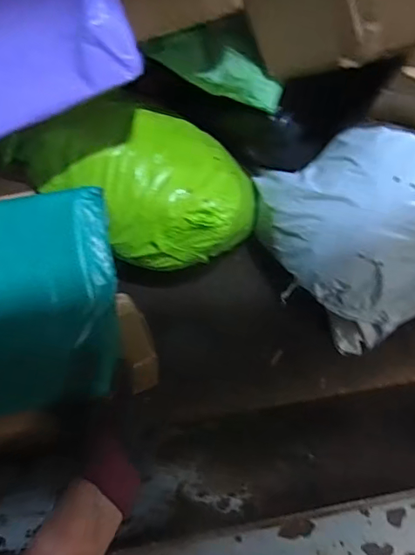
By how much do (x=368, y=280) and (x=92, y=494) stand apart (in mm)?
402

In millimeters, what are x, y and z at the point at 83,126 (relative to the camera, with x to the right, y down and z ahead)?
(-157, -187, 668)

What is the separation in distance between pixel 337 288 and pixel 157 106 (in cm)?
34.6

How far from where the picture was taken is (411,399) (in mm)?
656

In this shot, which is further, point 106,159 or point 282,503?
point 106,159

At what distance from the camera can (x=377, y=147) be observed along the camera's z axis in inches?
24.18

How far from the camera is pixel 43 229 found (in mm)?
659

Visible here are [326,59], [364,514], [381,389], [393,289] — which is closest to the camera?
[364,514]

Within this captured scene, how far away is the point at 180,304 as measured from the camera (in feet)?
2.553

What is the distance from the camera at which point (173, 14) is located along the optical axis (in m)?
0.548

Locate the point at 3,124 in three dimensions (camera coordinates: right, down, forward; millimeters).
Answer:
(-222, -163, 576)

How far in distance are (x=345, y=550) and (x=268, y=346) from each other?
1.047 ft

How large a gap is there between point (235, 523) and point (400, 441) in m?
0.230

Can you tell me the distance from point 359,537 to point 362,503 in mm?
36

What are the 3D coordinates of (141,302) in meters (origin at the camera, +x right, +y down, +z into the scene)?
(-0.100, 0.041, 0.768)

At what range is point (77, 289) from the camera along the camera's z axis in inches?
25.30

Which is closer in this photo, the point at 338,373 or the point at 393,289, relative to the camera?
the point at 393,289

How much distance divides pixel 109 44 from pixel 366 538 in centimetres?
56.8

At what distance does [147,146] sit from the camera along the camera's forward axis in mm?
669

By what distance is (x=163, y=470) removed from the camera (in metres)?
0.568

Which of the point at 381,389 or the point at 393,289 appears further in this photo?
the point at 381,389

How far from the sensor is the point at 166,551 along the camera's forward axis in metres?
0.477

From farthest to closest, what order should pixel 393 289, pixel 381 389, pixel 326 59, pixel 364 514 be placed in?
1. pixel 381 389
2. pixel 393 289
3. pixel 326 59
4. pixel 364 514
